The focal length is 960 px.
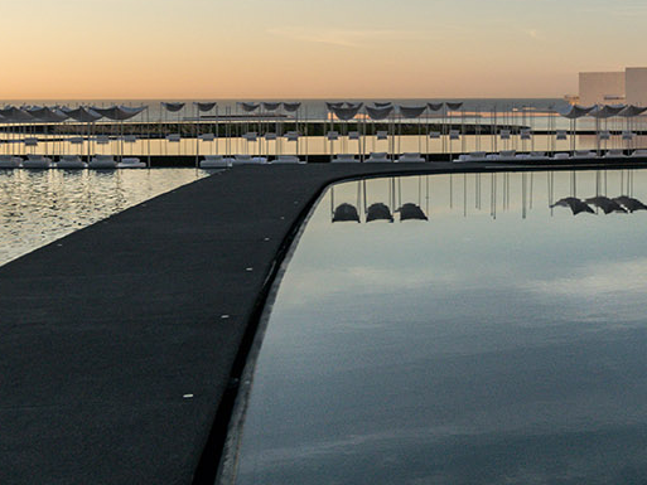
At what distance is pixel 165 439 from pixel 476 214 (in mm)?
10609

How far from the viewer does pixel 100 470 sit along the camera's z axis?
4.47 meters

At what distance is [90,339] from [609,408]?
11.0ft

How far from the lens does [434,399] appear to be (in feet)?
19.3

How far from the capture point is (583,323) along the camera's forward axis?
764 cm

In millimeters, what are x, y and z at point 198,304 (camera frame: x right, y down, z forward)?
(-885, 437, 7884)

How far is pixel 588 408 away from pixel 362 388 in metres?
1.41

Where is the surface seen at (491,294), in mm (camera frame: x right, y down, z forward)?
(1550, 485, 8917)

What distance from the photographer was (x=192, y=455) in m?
4.58

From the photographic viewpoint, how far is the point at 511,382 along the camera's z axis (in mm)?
6146

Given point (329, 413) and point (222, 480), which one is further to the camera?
point (329, 413)

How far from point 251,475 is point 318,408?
104 centimetres

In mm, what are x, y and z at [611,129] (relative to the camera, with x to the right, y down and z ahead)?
(13490, -5224, 43797)

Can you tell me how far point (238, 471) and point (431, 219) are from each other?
32.0ft

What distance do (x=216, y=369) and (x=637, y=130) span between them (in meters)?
37.8

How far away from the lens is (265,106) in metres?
39.3

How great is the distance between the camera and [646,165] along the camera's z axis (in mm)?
22964

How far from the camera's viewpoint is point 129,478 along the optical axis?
437cm

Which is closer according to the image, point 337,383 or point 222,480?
point 222,480

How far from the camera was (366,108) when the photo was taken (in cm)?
3269
